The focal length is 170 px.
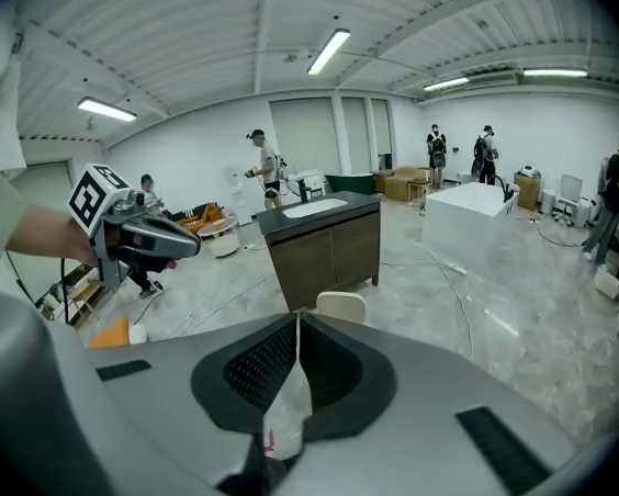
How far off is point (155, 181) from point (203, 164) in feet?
4.15

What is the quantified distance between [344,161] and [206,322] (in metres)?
4.29

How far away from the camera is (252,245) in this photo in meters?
2.50

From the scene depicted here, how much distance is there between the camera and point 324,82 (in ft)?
9.12

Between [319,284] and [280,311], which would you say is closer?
[319,284]

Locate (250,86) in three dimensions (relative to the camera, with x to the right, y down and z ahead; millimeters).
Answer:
(-1187, -3350, 2418)

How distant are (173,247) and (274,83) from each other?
422.0 centimetres

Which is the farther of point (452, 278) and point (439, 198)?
point (439, 198)

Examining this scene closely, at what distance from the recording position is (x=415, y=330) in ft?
3.15

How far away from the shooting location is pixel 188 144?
2.70 meters

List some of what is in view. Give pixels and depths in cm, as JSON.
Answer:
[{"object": "lid", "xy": [341, 307], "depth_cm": 60.2}]

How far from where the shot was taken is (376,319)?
3.632ft

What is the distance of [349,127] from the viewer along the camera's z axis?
3.69m

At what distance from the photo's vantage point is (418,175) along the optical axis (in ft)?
9.87

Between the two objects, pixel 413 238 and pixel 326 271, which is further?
pixel 413 238

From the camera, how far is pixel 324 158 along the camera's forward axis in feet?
12.58

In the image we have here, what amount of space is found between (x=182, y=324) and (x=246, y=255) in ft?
4.05

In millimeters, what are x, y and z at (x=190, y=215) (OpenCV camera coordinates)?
(-2694, -703, 3196)
